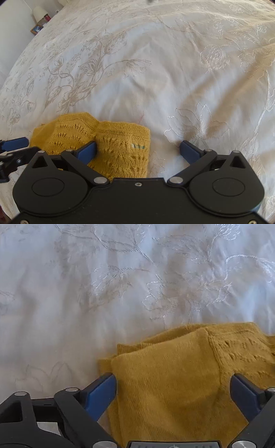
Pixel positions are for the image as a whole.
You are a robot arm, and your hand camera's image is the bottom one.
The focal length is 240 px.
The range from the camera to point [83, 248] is 9 inches.
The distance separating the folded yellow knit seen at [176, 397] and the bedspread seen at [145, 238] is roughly 7 inches.
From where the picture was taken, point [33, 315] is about 8 inches away.
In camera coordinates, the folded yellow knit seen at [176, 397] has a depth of 6 inches.
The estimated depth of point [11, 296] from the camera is 8 inches.
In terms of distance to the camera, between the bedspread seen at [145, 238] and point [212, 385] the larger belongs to the bedspread seen at [145, 238].
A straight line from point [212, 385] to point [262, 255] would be 8 inches long.
